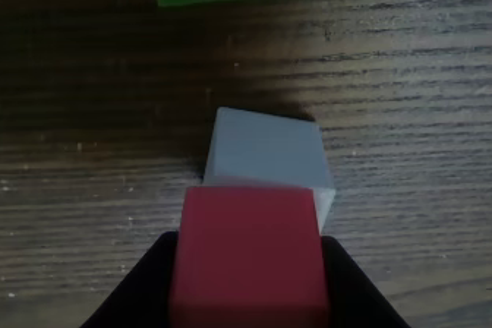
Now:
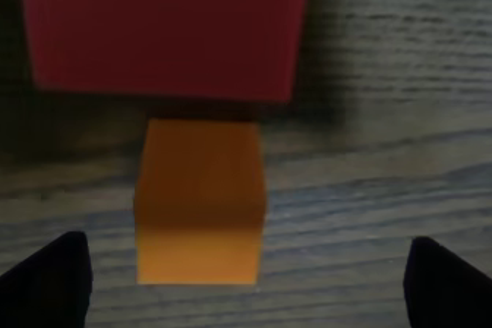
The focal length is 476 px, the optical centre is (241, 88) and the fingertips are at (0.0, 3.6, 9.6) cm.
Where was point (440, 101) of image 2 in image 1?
[432, 264]
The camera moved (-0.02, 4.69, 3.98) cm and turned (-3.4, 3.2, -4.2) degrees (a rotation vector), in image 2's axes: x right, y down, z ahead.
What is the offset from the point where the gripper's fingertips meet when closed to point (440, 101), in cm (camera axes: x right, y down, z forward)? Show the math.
Match in image 1: (432, 264)
Lens distortion: small
With the camera's turn undone = (432, 264) rotated by (3.4, -3.2, 4.2) degrees = (387, 241)
Disparity in y = 241 - 101 = 140 px
Pixels from centre = 241 - 88 = 153 px
Depth = (focal length * move down - pixels from centre * move ahead) / disparity = (476 * 4.69 - 153 * 3.98) / 140 = (2232.44 - 608.94) / 140 = 1623.5 / 140 = 11.6 cm
Right of the camera = (x - centre x) * depth / focal length = (440 - 241) * 11.6 / 476 = 4.8 cm
Down from the camera = (y - centre y) * depth / focal length = (101 - 88) * 11.6 / 476 = 0.3 cm
From the fingertips = (right, down, depth) - fingertips = (4.8, 0.3, 11.6) - (0.0, 3.6, 9.6) = (4.8, -3.3, 2.0) cm
Is that point where the fingertips would close? no
